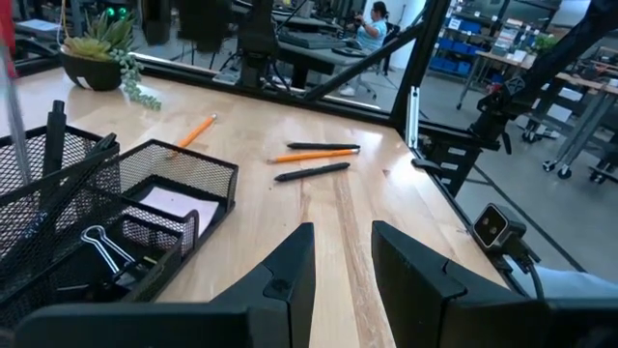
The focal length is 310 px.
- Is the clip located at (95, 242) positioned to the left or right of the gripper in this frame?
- left
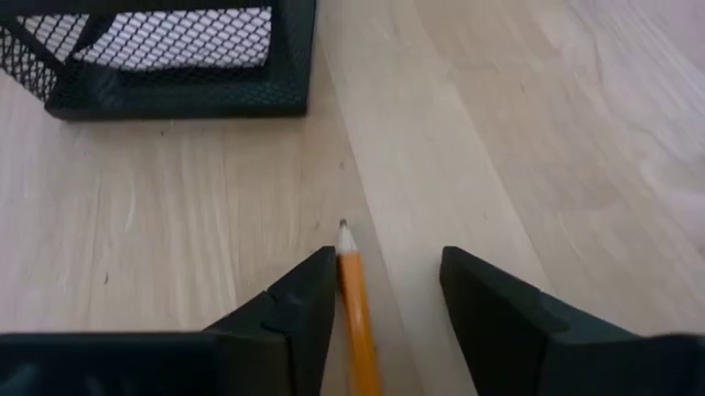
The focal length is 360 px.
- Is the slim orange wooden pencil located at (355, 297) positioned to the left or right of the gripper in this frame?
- left
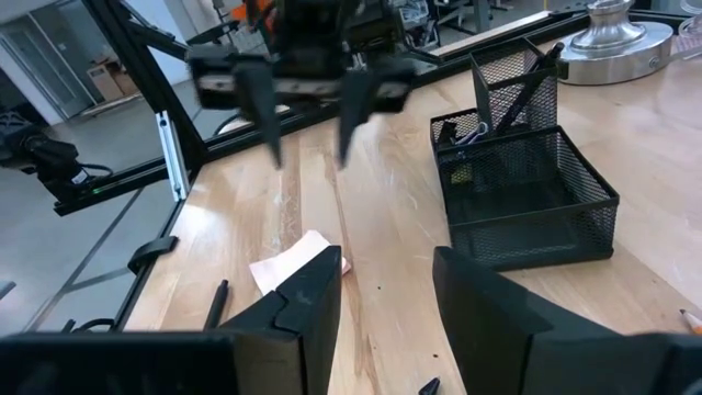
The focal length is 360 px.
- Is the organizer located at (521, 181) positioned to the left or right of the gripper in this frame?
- right
